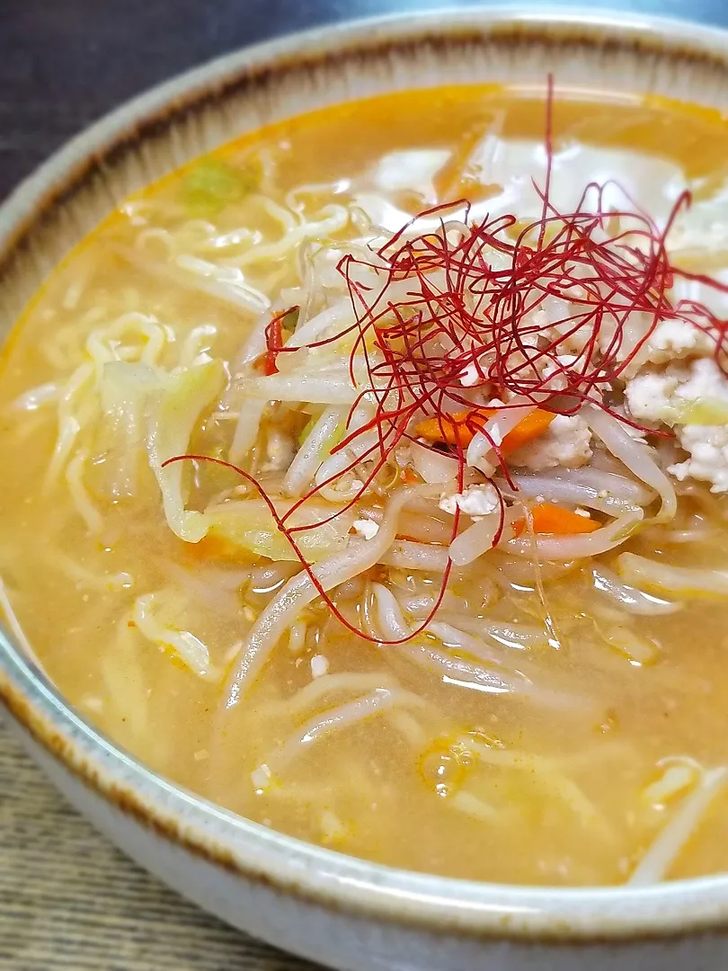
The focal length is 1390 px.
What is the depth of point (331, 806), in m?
0.228
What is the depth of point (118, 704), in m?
0.237
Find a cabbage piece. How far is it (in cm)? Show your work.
Pixel: (177, 440)
Edges: (173, 531), (189, 368)
Apparent span = √((189 − 173)² + (531 − 368)²) = 164 px
Real span ≈ 3.1 cm
Depth = focal length × real span / apparent span = 1390 × 3.1 / 164 = 26.3 cm
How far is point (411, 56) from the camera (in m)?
0.338
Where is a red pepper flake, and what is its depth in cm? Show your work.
Pixel: (275, 341)
Edges: (266, 376), (283, 310)
Apparent span = √((283 − 266)² + (376 − 310)²) = 68 px
Real span ≈ 1.3 cm
Depth = focal length × real span / apparent span = 1390 × 1.3 / 68 = 26.6 cm
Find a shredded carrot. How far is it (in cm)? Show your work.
Pixel: (477, 422)
Edges: (414, 429), (553, 421)
Apparent span = √((553 − 414)² + (429 − 421)²) = 139 px
Real span ≈ 2.5 cm
Depth = focal length × real span / apparent span = 1390 × 2.5 / 139 = 25.0 cm
